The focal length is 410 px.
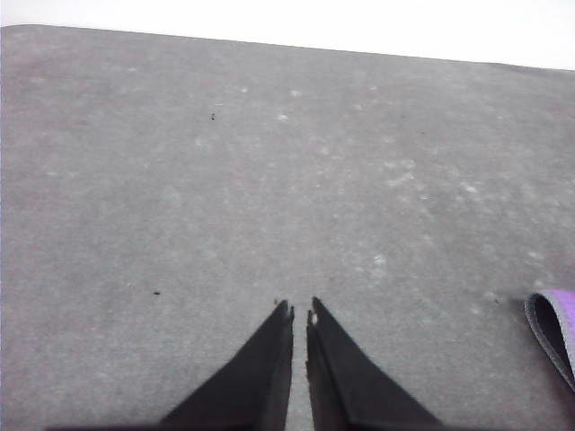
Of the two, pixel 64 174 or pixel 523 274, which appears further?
pixel 64 174

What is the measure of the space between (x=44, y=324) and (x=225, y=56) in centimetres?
49.7

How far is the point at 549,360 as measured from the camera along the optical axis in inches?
9.63

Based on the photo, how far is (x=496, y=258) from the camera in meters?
0.32

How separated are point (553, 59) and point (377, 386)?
33.45 inches

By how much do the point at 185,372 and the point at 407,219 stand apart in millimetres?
212

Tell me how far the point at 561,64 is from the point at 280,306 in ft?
2.75

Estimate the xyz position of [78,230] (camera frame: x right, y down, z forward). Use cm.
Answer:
(-15.7, 1.1, 29.2)

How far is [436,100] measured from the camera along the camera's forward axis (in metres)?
0.56

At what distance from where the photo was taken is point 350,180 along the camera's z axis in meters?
0.38

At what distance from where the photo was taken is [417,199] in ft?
1.21

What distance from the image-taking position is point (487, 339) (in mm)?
252

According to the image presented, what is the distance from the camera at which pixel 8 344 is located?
0.22 metres

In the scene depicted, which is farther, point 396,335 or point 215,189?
point 215,189

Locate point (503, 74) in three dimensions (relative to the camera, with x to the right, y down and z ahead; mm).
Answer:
(343, -237, 689)

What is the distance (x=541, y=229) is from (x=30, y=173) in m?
0.43

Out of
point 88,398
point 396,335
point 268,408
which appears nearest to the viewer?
point 268,408

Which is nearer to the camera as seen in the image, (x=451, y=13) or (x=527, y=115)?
(x=527, y=115)

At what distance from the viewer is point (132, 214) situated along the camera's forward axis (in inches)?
12.29

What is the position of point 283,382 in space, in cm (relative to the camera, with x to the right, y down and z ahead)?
(-0.4, 3.9, 9.5)

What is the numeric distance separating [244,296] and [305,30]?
55.9cm

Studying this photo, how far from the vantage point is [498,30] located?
69.8 cm

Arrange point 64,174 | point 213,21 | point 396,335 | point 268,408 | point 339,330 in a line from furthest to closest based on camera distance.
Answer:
1. point 213,21
2. point 64,174
3. point 396,335
4. point 339,330
5. point 268,408
